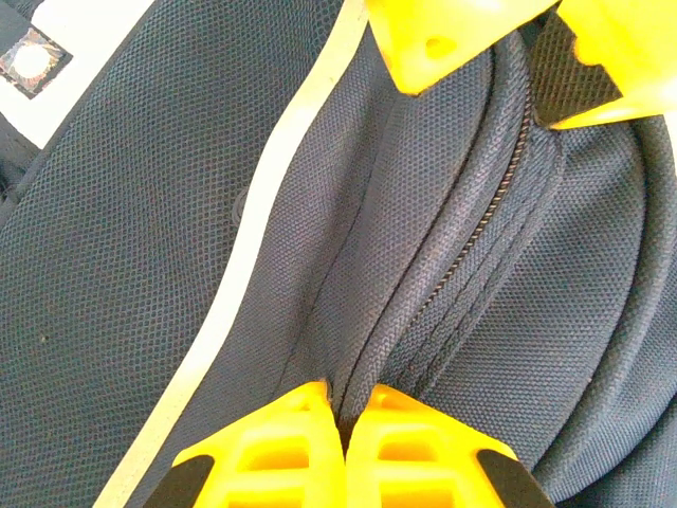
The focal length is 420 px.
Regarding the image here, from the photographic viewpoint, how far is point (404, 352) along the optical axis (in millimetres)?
84

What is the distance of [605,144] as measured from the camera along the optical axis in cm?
8.8

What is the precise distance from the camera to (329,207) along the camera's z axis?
0.330 ft

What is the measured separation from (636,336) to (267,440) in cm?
7.4

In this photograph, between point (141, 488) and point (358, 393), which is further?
point (141, 488)

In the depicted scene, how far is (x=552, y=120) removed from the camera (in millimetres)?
82

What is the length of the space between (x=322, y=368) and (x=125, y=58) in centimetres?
11.8

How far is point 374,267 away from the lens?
0.256 ft

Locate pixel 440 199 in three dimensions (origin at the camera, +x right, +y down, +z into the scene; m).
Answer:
(0.018, -0.010, 0.074)

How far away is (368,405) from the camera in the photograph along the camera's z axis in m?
0.080

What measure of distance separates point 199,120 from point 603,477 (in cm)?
14.3

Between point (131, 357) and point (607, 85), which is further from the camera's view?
point (131, 357)

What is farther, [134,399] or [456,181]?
[134,399]

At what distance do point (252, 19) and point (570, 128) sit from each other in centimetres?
9.8

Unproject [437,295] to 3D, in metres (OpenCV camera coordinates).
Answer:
(0.019, 0.008, 0.081)

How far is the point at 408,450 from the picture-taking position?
0.237 feet

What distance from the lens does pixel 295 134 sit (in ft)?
0.354
